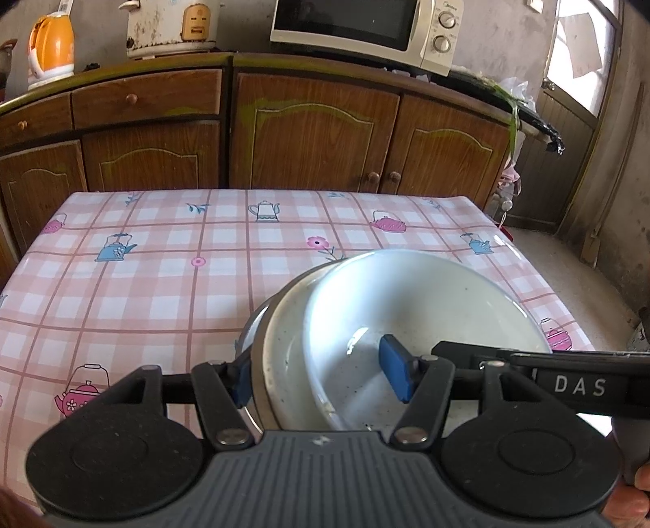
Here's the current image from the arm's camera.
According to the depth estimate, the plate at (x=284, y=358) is 10.3 centimetres from the camera.
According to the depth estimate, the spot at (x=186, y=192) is 48.7 centimetres from the camera.
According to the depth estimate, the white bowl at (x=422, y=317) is 16.6 centimetres from the camera.
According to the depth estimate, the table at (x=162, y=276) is 33.5 centimetres from the camera.
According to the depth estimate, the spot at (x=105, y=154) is 54.5 centimetres from the camera.
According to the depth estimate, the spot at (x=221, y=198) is 48.5 centimetres from the camera.
